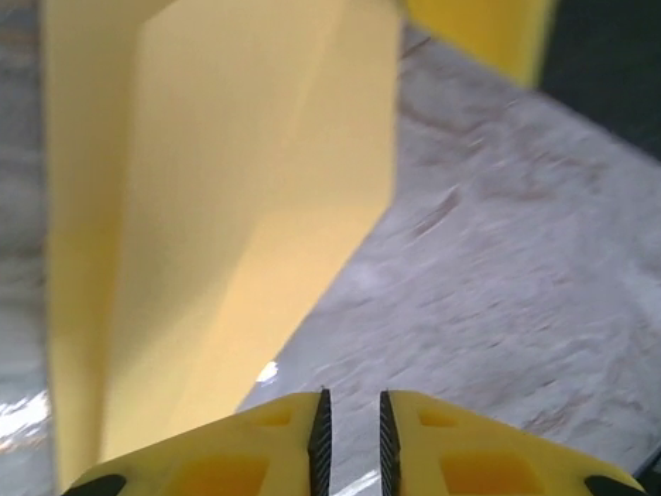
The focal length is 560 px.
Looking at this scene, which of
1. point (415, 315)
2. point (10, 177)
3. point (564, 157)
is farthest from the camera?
point (564, 157)

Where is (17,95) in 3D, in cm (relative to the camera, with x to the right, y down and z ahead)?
(-5.9, -2.9, 10.3)

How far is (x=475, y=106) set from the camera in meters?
0.184

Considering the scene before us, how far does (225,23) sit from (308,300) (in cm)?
7.5

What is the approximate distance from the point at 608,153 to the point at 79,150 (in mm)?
224

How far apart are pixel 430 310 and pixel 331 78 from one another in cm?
8.5

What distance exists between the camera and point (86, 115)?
111 mm

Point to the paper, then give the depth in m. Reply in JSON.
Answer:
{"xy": [213, 156], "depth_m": 0.130}

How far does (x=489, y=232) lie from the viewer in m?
0.201

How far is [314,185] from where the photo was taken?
149 millimetres

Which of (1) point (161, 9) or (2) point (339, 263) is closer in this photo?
(1) point (161, 9)

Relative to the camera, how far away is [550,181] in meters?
0.220

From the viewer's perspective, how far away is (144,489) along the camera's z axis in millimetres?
63

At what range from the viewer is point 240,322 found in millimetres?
143

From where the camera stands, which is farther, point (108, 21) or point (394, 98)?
point (394, 98)

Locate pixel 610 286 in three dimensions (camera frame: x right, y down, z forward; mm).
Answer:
(139, 19, 270)

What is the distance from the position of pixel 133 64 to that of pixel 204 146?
0.023m

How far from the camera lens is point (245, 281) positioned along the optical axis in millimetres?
142
